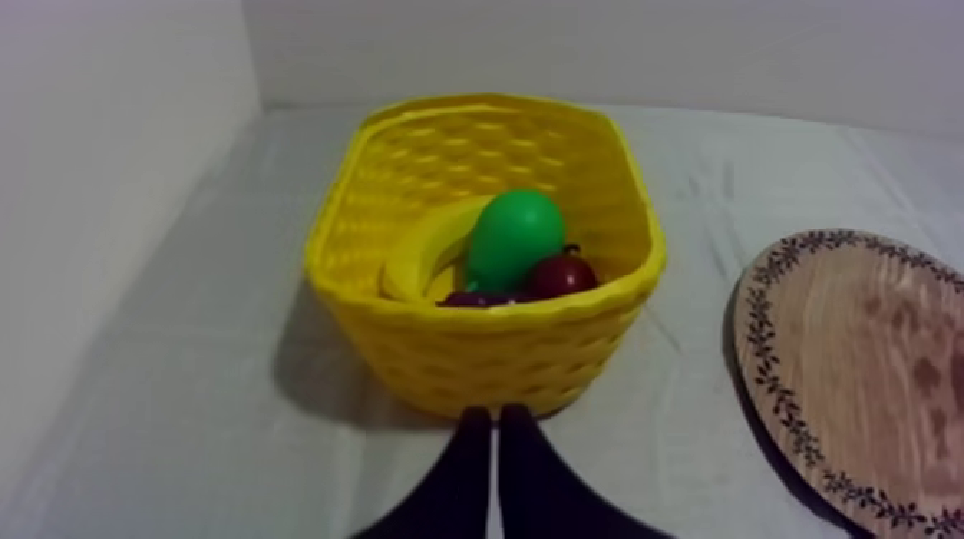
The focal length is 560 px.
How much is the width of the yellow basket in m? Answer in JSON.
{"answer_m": 0.178}
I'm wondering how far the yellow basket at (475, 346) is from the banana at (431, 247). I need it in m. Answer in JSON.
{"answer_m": 0.166}
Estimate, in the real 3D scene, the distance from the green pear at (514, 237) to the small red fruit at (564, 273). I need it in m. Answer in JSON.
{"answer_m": 0.041}
